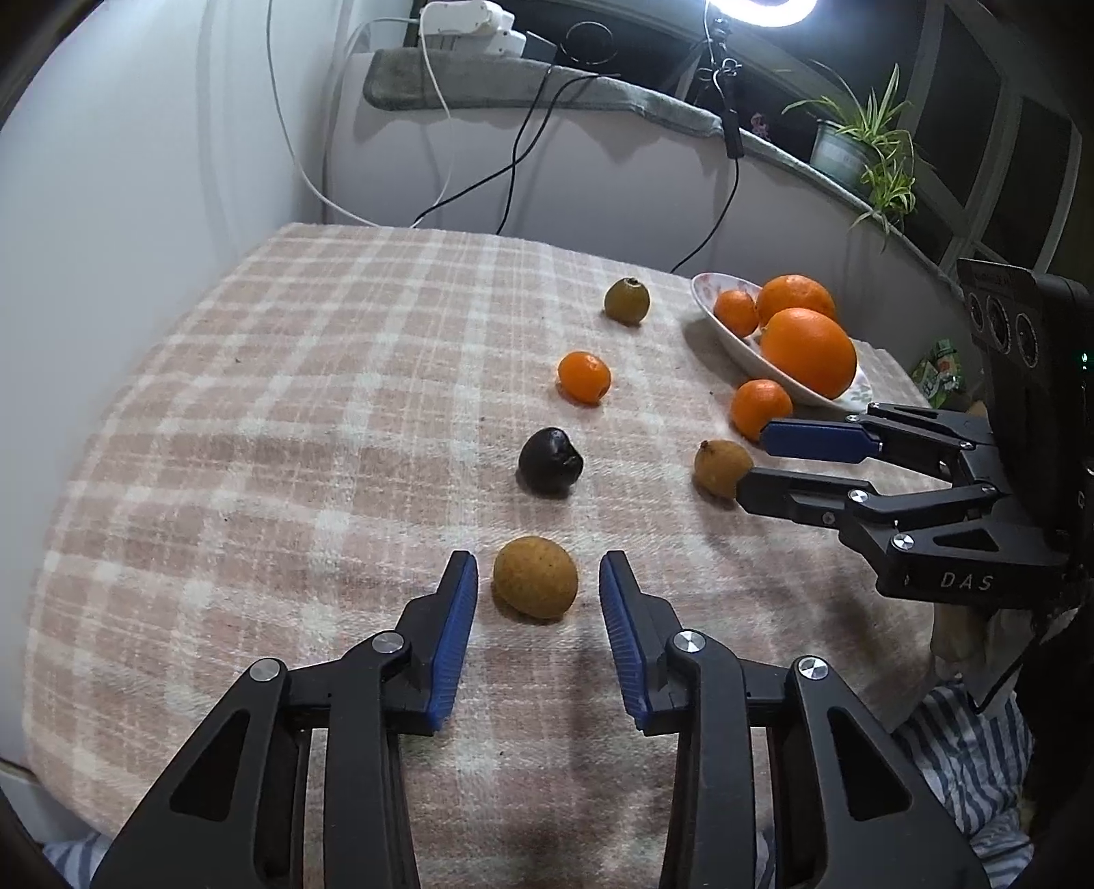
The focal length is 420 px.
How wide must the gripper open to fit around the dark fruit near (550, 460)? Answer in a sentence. A grasp on the dark fruit near (550, 460) requires a jaw opening of about 1.0 in.
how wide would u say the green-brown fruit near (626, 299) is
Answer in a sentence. The green-brown fruit near (626, 299) has a width of 1.3 in.
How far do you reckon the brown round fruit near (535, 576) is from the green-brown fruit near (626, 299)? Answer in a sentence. As the crow flies, the brown round fruit near (535, 576) to the green-brown fruit near (626, 299) is 8.5 in.
